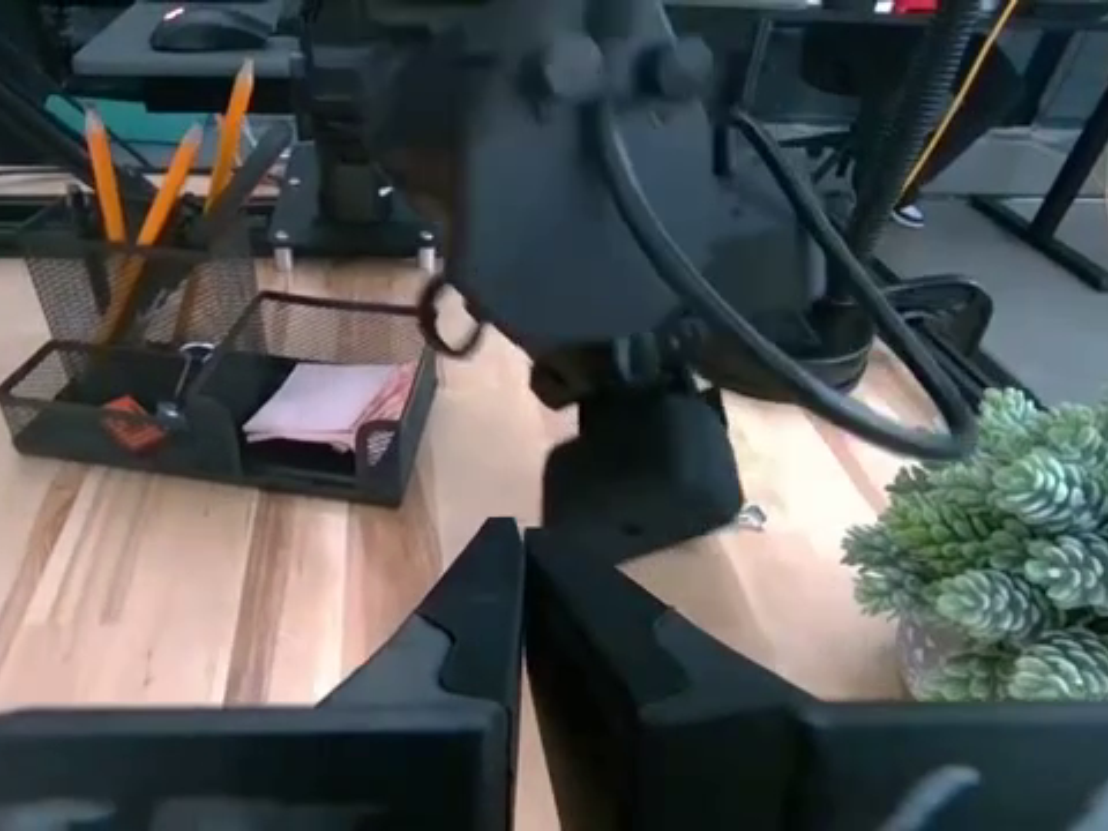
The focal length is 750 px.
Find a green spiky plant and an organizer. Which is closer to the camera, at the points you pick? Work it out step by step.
Green spiky plant: pixel (1014, 555), depth ≈ 21.6 cm
Organizer: pixel (199, 257), depth ≈ 35.6 cm
Depths: 21.6 < 35.6
Answer: green spiky plant
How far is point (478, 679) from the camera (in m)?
0.061
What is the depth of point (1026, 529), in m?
0.217
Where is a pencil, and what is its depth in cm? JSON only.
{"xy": [98, 151], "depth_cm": 31.4}
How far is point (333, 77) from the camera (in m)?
0.429
